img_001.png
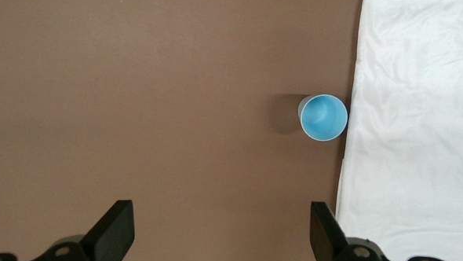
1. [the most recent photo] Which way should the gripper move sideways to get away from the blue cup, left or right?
left
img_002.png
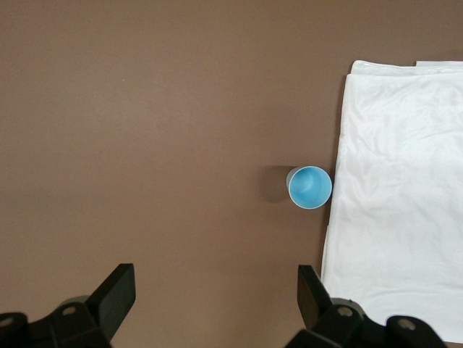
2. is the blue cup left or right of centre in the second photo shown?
right
